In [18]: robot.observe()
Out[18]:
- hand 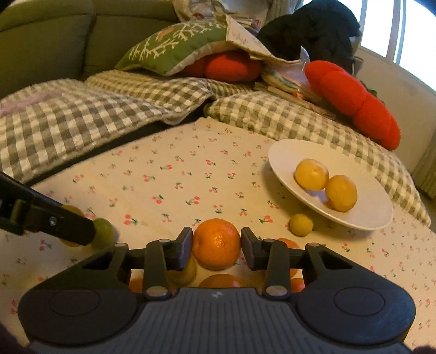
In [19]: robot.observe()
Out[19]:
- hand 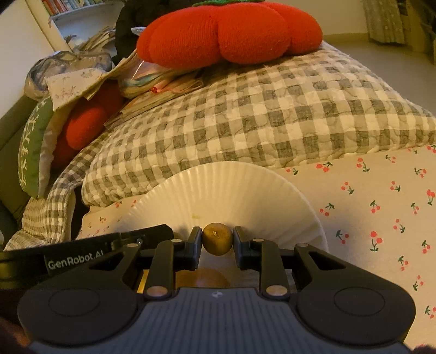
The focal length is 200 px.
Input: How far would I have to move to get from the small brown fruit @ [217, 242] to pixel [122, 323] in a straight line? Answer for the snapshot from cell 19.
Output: 3.4 in
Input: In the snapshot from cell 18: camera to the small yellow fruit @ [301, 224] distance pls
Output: 8.0 in
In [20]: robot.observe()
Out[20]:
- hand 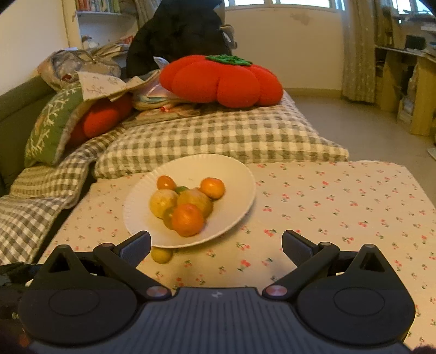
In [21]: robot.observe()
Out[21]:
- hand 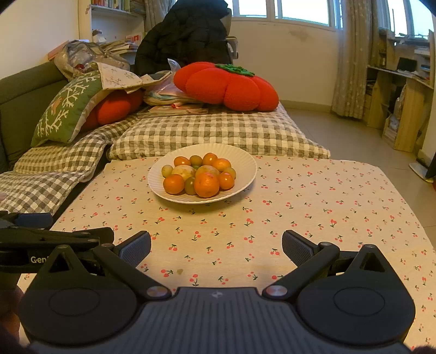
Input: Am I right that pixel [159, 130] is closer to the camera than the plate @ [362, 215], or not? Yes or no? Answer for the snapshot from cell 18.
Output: no
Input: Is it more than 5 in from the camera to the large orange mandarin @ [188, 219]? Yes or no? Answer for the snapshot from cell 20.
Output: yes
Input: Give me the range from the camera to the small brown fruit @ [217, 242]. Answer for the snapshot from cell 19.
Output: 4.8 in
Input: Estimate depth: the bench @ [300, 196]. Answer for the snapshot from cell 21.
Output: 14.8 in
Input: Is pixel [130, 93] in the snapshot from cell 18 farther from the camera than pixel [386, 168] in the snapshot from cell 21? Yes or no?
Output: no
